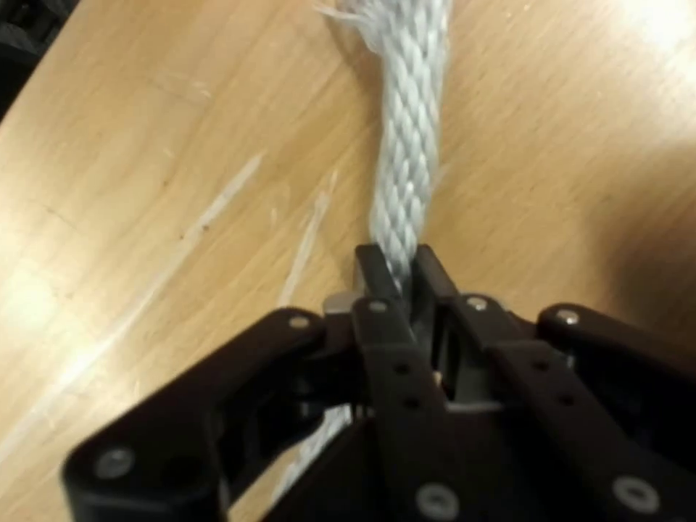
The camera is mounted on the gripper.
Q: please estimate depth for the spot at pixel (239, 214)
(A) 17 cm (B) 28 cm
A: A
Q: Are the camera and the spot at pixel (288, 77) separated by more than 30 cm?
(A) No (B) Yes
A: A
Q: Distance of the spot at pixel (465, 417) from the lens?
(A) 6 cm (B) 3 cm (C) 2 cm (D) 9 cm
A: D
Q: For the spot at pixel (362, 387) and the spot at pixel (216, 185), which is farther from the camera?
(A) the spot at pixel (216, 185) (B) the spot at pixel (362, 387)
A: A
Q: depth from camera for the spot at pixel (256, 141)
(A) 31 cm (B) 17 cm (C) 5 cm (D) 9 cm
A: B
